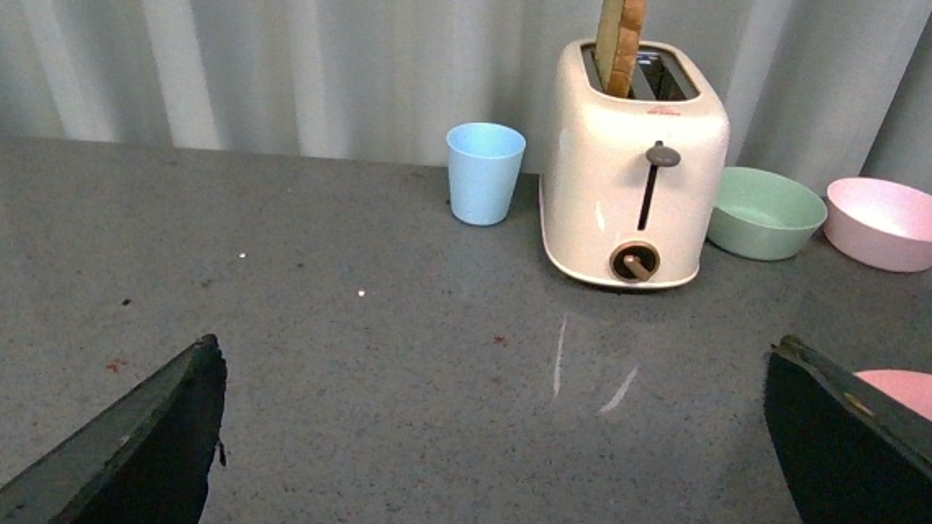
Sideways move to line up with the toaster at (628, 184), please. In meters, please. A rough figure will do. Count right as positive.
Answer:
0.14
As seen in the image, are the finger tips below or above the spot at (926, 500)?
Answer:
above
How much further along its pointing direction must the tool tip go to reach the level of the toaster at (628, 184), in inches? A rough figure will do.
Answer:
15
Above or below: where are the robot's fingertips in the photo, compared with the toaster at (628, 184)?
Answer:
below
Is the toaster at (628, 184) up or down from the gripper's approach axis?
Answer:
down
